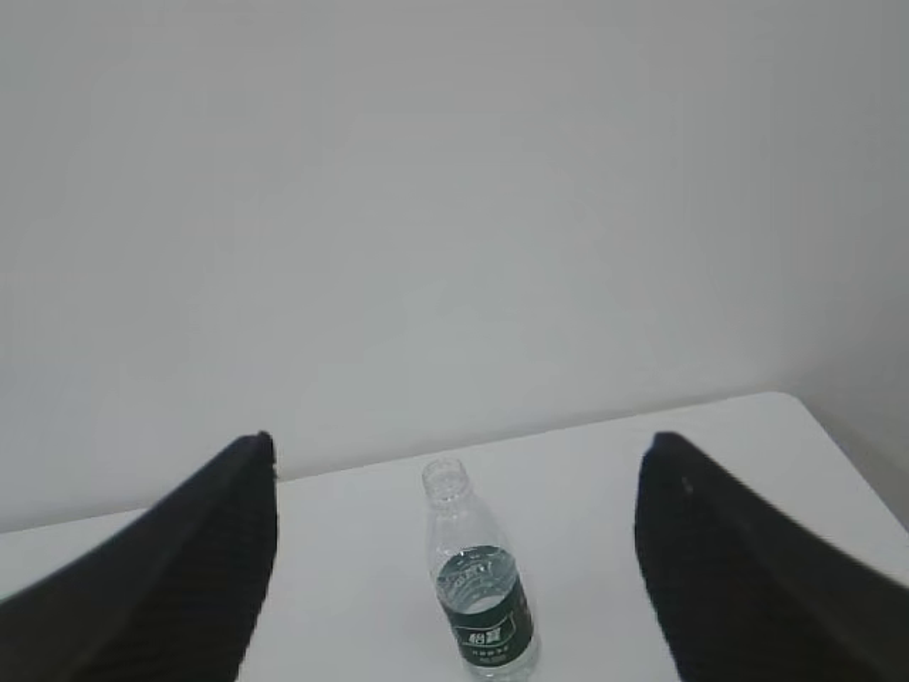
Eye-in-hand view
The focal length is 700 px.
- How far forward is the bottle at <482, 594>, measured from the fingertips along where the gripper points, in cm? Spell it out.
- twenty-five centimetres
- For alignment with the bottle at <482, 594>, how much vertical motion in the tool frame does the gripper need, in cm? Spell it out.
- twenty-nine centimetres down
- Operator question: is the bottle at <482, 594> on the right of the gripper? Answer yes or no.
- yes
